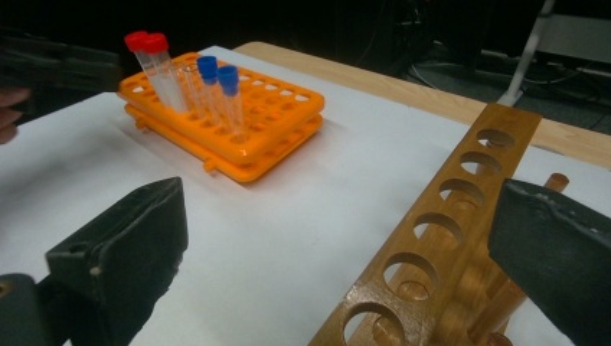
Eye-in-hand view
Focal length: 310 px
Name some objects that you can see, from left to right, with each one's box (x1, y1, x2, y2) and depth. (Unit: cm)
- orange test tube rack: [117, 66, 324, 183], 31.2 cm
- blue-capped test tube: [143, 33, 187, 112], 27.4 cm
- blue-capped test tube: [196, 56, 223, 125], 24.6 cm
- blue-capped test tube: [218, 65, 248, 143], 23.5 cm
- wooden test tube rack: [310, 104, 542, 346], 19.7 cm

